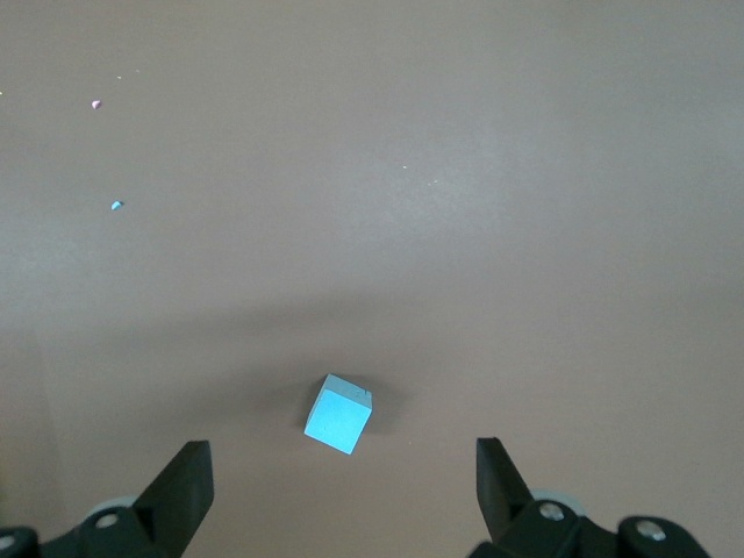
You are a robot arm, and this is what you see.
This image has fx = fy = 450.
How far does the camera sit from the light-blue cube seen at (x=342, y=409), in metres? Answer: 0.502 m
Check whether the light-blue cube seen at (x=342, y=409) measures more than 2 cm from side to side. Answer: yes
